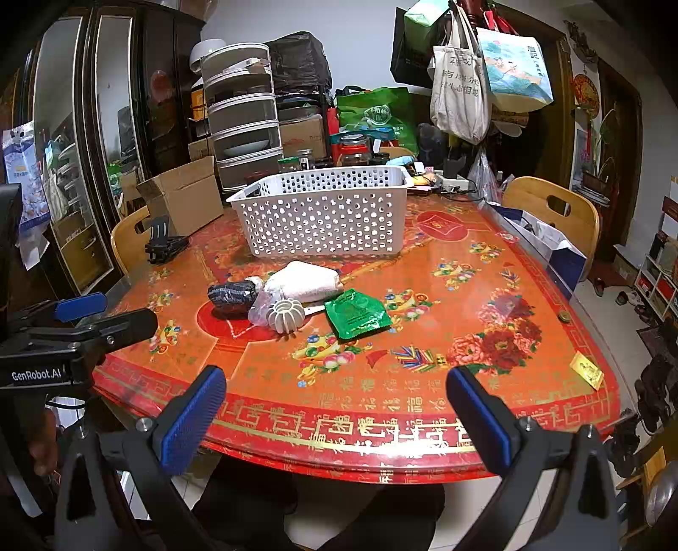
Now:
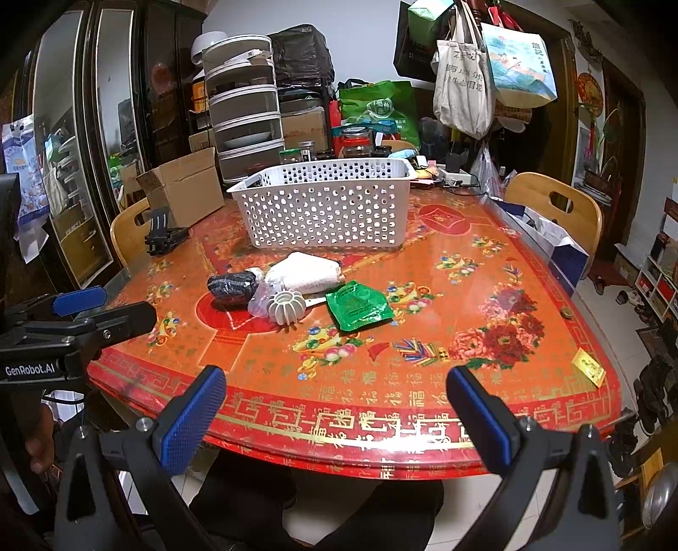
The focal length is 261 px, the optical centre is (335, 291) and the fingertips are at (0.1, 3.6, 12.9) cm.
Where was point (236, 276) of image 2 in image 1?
[236, 285]
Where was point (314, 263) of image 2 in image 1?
[313, 271]
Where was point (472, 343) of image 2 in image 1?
[469, 349]
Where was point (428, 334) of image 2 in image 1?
[426, 341]
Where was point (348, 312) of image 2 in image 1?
[346, 320]
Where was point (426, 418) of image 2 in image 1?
[423, 424]
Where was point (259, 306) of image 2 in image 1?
[259, 314]
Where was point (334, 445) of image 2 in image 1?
[334, 450]
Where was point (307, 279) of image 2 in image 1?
[305, 288]
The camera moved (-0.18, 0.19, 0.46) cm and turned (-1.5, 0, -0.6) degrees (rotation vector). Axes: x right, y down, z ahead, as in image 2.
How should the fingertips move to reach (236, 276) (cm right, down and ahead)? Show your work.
Same point in image 1: (236, 285)
Lens distortion: small
Corrected for the turn = (236, 285) rotated by (1.5, 0, 0.6) degrees = (236, 277)
Disparity in y = 277 - 276 = 1 px, too small to triangulate
Depth: about 32.2 cm
Right of the camera: about -12.9 cm
Down from the camera: about -1.9 cm
From the fingertips = (right, down, depth) - fingertips = (-12.9, -1.9, 32.2) - (0.1, 3.6, 12.9) = (-13.0, -5.5, 19.3) cm
Would closing now pinch that exact spot? no
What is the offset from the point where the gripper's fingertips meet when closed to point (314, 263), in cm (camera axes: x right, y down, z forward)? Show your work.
Same point in image 1: (313, 271)
Lens distortion: small
Corrected for the turn = (313, 271) rotated by (1.5, 0, 0.6) degrees = (313, 264)
Disparity in x = 313 - 314 = -1 px, too small to triangulate
Depth: about 36.0 cm
Right of the camera = (x - centre x) * depth / focal length = (314 - 335) * 36.0 / 261 = -2.9 cm
Down from the camera = (y - centre y) * depth / focal length = (263 - 291) * 36.0 / 261 = -3.9 cm
From the fingertips = (right, down, depth) - fingertips = (-2.9, -3.9, 36.0) - (0.1, 3.6, 12.9) = (-3.0, -7.5, 23.1) cm
Would closing now pinch that exact spot? no
